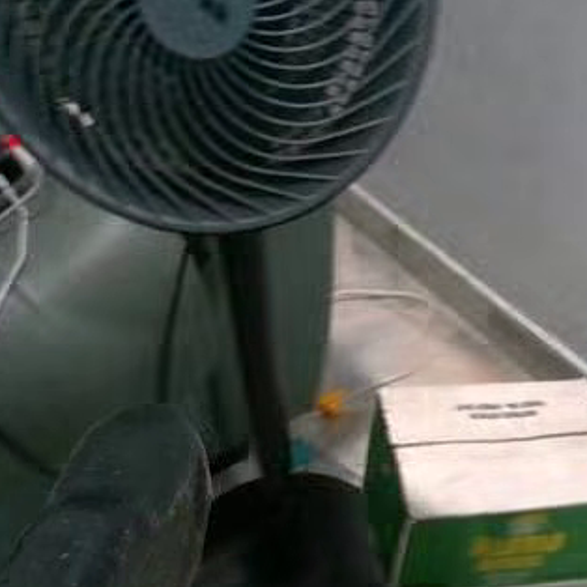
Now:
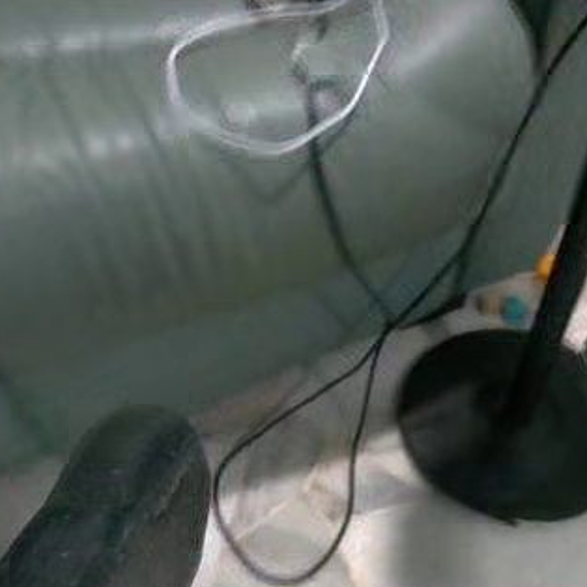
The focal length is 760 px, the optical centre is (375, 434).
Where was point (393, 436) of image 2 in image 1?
out of view
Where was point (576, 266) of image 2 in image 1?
[275, 429]
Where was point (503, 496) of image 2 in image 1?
out of view
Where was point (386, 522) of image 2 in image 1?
out of view
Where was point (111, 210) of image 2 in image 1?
out of view
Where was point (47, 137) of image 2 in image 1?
out of view
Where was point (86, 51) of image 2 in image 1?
out of view
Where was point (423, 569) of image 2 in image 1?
out of view
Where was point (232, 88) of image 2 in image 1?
out of view
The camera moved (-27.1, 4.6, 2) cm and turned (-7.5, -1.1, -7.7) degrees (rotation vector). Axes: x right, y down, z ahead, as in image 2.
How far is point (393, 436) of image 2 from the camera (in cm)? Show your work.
Same point in image 1: out of view, so can't triangulate
Estimated depth: about 90.9 cm
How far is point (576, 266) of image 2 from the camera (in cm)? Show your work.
Same point in image 1: (275, 429)
Lens distortion: small
With the camera's turn undone = (275, 429) rotated by (7.5, 1.1, 7.7) degrees = (297, 317)
Parallax in x = 297 - 576 = -279 px
Pixels from centre = 297 - 375 = -78 px
Depth = (focal length * move right - pixels from centre * move ahead) / parallax = (760 * (-27.1) - (-78) * 2) / (-279) = (-20596 - (-156)) / (-279) = -20440 / (-279) = 73.3 cm
